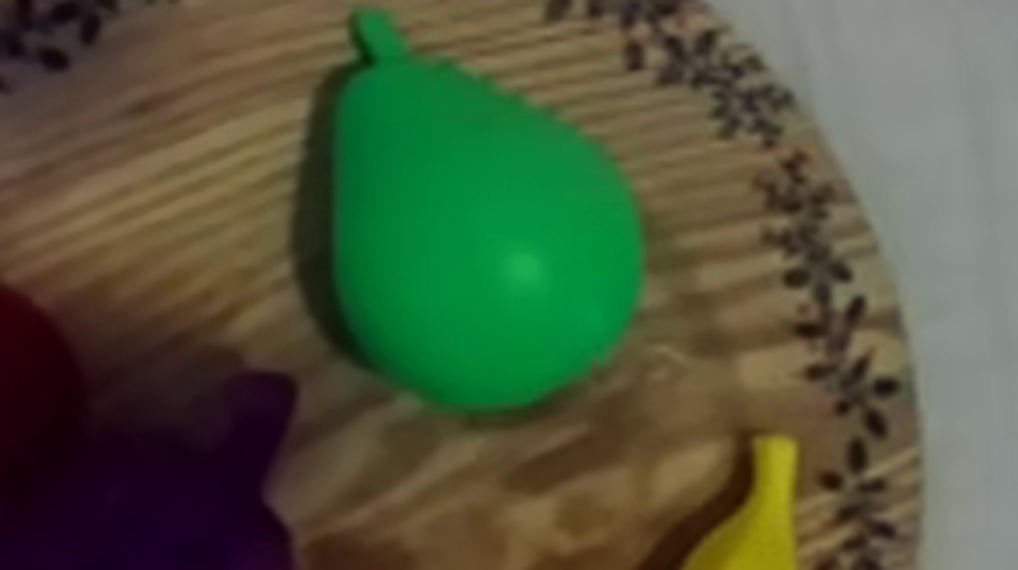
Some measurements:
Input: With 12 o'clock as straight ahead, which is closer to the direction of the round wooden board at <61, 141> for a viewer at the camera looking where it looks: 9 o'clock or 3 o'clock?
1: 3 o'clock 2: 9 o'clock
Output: 2
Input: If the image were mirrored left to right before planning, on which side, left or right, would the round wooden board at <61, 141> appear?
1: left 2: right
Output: 2
